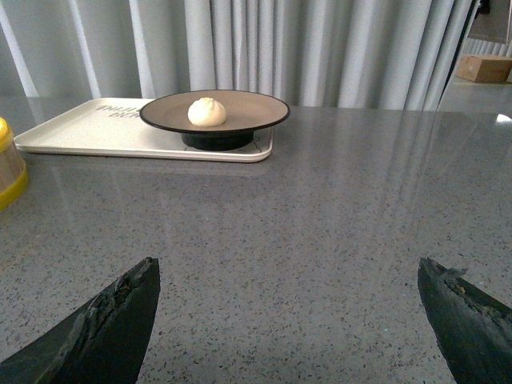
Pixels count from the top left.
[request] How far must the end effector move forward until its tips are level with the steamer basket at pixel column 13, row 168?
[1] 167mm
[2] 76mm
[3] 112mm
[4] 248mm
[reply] 4
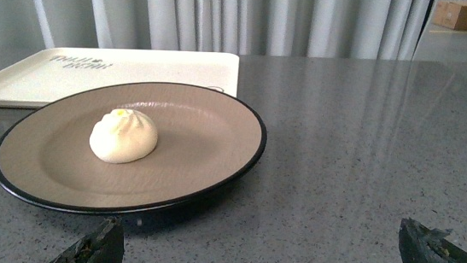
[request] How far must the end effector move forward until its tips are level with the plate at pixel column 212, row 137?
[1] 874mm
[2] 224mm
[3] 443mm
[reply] 2
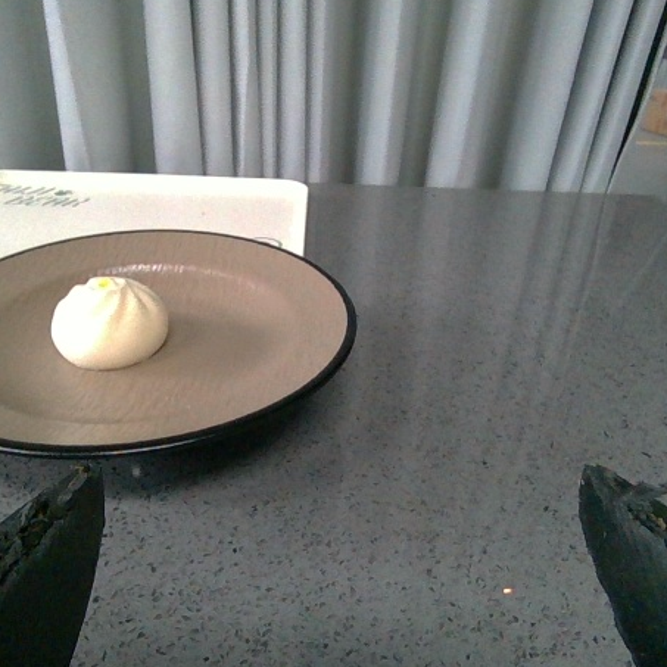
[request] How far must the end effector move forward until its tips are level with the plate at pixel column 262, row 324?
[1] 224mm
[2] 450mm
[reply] 1
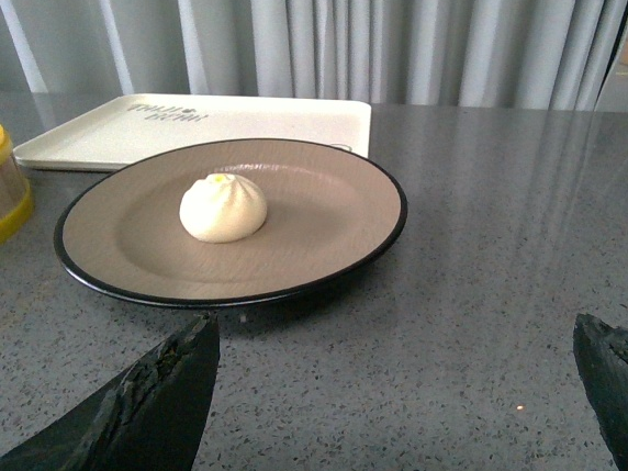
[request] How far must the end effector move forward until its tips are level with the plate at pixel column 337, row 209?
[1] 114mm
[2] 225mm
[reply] 2
